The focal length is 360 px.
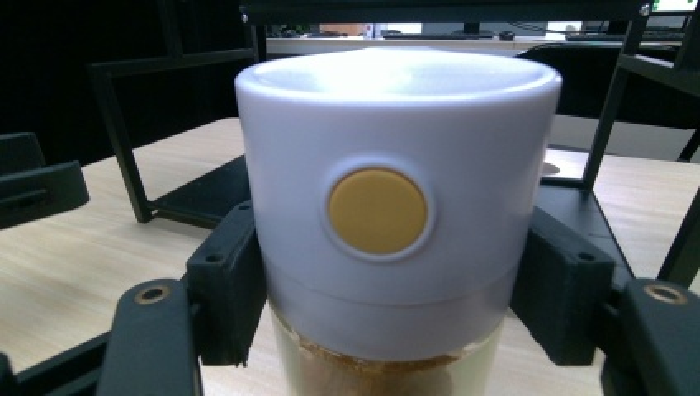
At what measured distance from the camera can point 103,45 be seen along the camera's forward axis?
3.639ft

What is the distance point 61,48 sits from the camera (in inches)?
40.98

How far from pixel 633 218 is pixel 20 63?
4.603 ft

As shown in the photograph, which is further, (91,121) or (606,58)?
(91,121)

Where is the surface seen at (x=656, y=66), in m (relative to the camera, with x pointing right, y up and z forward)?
(0.165, 0.071, 0.193)

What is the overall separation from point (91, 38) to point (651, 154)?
192.2cm

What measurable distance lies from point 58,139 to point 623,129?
191.7cm

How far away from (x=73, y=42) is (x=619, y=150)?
187.6cm

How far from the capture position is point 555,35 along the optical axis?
1581 millimetres

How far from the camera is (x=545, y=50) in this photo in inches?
31.95

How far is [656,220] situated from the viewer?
34.2cm

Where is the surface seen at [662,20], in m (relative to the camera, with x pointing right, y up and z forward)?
(1.327, 0.753, 1.519)

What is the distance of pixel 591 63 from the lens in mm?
794

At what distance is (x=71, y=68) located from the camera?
107.0 cm

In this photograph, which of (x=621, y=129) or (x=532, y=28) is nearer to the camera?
(x=621, y=129)

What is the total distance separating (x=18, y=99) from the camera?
1007mm
